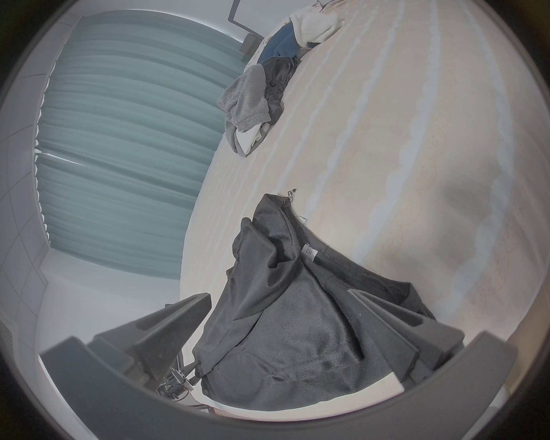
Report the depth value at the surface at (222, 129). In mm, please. ~1300 millimeters
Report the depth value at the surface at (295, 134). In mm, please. ~225 millimeters
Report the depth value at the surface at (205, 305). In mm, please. ~81 millimeters
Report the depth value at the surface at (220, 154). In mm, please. ~834 millimeters
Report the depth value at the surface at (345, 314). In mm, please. ~100 millimeters
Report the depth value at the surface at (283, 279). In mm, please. ~133 millimeters
